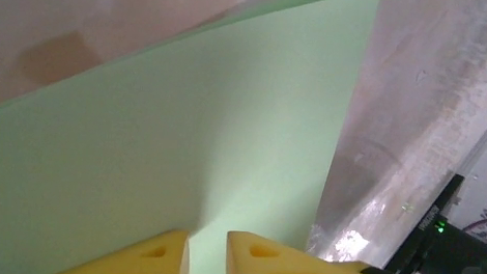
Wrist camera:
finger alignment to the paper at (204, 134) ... Left: 1 mm, then up: 30 mm
